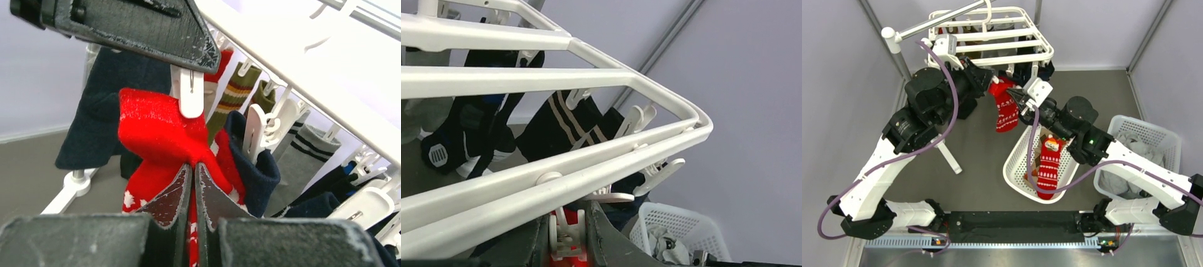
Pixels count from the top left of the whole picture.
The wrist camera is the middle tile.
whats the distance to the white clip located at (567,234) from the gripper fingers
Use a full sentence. The white clip located at (567,234) lies roughly 1.8 cm from the fingertips.
